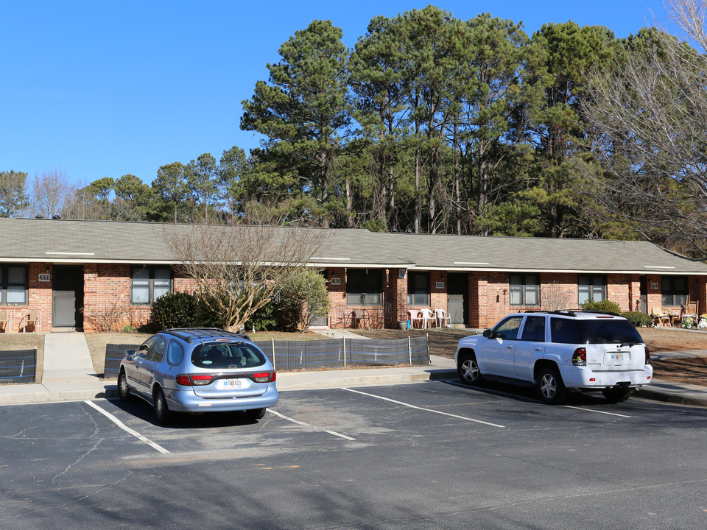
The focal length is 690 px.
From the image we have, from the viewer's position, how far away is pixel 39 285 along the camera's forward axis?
24.3 metres

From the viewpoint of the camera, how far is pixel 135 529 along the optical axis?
6153 mm

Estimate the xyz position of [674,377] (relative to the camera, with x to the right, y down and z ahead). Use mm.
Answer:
(8039, 2809, 17523)

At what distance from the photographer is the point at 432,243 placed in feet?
111

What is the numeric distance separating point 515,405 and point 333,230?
2025cm

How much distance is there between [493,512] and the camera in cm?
669

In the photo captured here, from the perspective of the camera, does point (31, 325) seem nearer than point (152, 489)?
No

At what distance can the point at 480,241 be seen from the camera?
1396 inches

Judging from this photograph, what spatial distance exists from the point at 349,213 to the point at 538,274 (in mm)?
17974

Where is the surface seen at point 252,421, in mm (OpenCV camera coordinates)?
(-1719, 2676, 11846)

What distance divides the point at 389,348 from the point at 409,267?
9.88 meters

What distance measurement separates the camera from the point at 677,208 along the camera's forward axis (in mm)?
18990

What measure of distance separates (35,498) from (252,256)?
1418cm

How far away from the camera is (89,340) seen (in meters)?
21.9

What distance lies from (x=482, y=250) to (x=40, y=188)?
42.6 meters

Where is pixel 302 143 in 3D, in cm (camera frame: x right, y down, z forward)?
(-336, -796, 4557)

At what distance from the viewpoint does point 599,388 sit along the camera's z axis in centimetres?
1353

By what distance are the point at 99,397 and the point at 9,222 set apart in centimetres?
1691

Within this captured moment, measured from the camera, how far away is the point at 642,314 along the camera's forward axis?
103ft

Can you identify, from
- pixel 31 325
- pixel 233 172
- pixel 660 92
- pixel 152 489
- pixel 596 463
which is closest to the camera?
pixel 152 489

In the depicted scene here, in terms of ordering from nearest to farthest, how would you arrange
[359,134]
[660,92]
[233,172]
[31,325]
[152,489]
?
[152,489] → [660,92] → [31,325] → [359,134] → [233,172]

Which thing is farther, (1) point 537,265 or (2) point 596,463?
(1) point 537,265

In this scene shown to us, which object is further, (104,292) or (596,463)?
(104,292)
